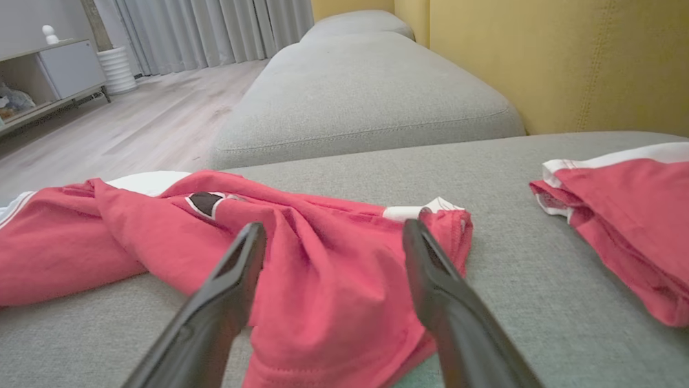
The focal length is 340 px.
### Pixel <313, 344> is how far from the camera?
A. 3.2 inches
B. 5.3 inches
B

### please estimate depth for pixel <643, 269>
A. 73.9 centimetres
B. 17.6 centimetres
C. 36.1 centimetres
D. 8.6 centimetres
B

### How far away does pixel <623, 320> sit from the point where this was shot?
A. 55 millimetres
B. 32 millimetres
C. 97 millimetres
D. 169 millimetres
D

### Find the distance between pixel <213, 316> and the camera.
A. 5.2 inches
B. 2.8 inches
B

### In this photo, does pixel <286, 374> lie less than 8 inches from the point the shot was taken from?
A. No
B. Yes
B

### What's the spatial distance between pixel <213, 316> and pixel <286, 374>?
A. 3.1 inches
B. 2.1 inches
A

